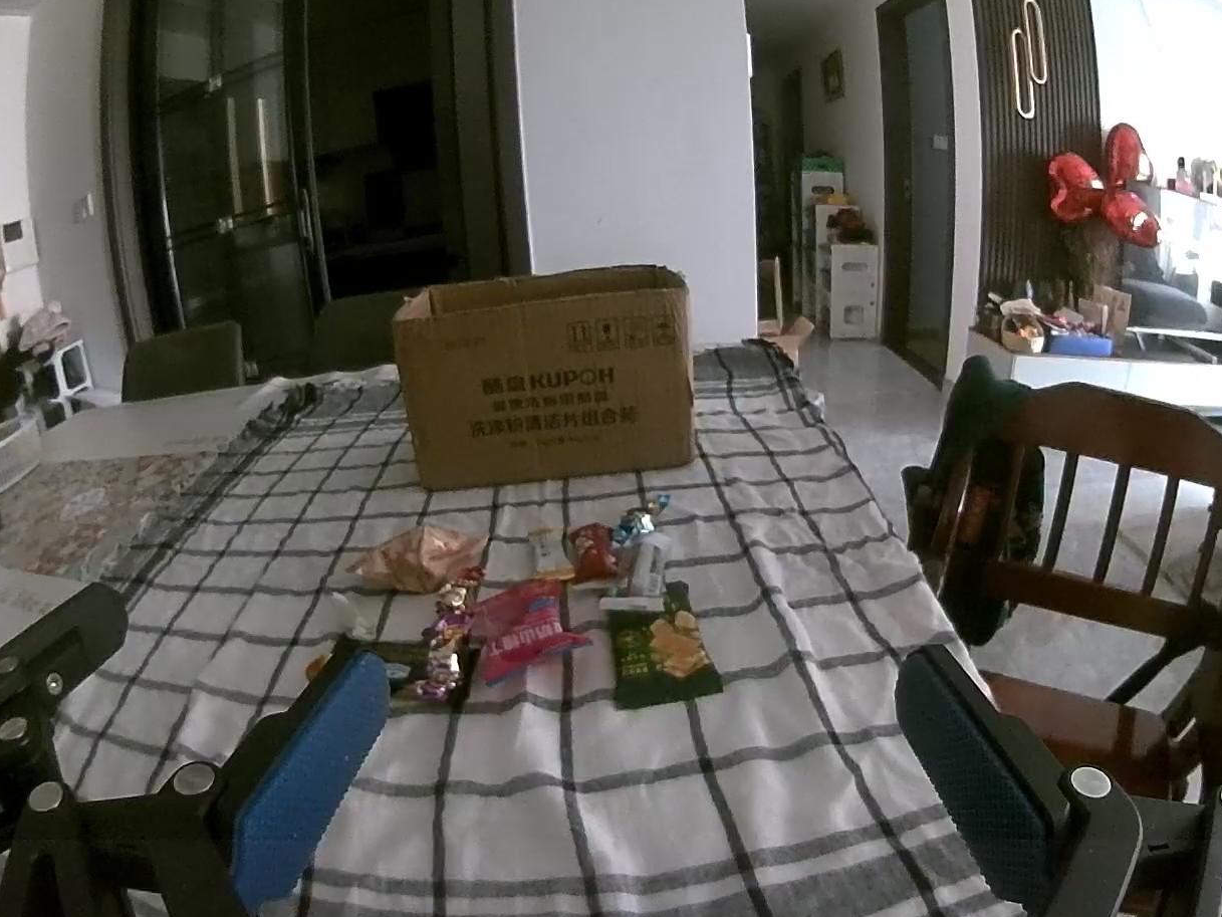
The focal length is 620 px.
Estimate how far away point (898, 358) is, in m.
3.25
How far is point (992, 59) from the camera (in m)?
1.82
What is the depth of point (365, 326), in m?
0.94
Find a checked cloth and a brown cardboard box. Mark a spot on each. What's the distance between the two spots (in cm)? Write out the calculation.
Checked cloth: pixel (546, 879), depth ≈ 19.6 cm
Brown cardboard box: pixel (546, 376), depth ≈ 46.4 cm
Gap across the image ≈ 22.7 cm
Depth gap = 46.4 − 19.6 = 26.8 cm
Distance = √(gap across the image² + depth gap²) = √(22.7² + 26.8²) = 35.1 cm
